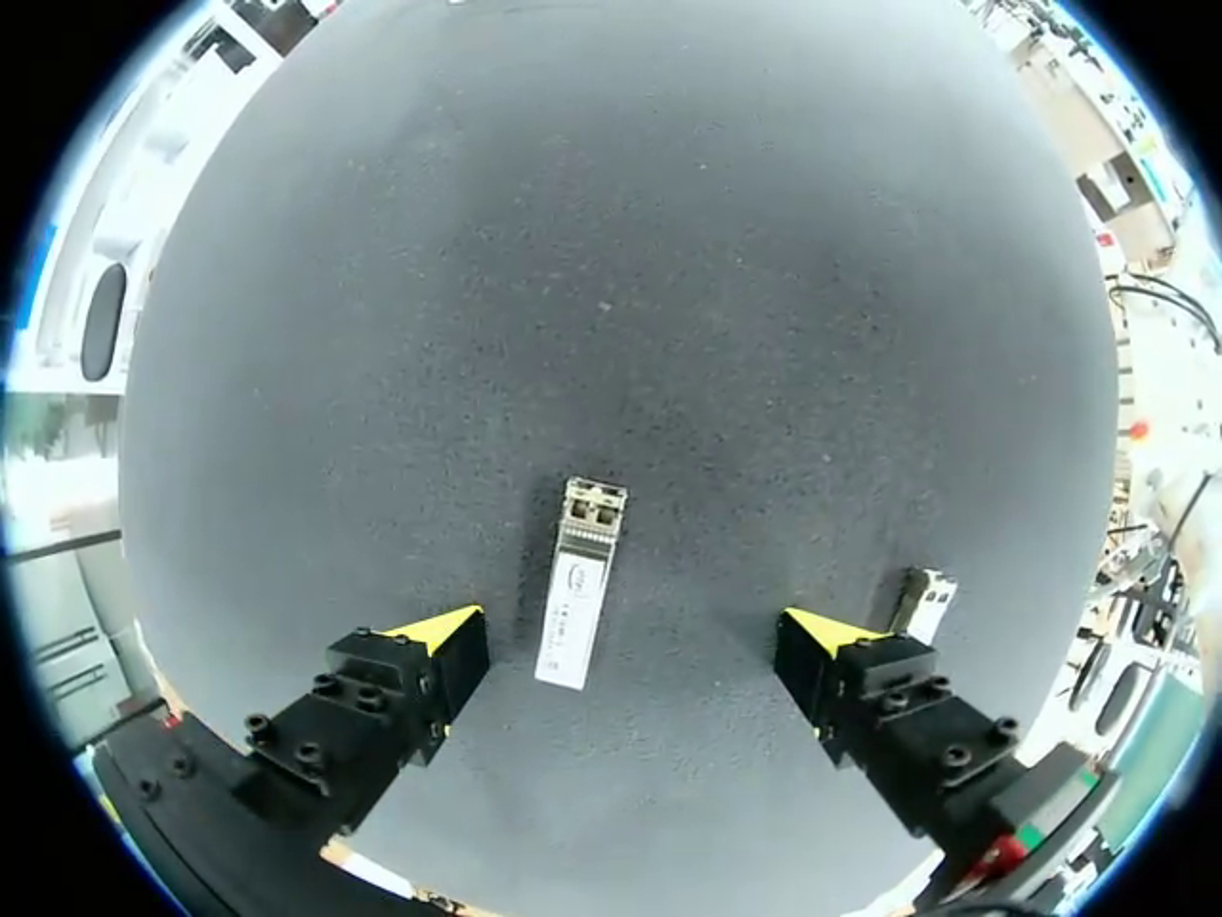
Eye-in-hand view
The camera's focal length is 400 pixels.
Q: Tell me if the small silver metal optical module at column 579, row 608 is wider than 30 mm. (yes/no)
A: no
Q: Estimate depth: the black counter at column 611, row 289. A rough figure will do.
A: Around 10 cm.
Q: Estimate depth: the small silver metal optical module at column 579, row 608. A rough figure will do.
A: Somewhere near 9 cm.
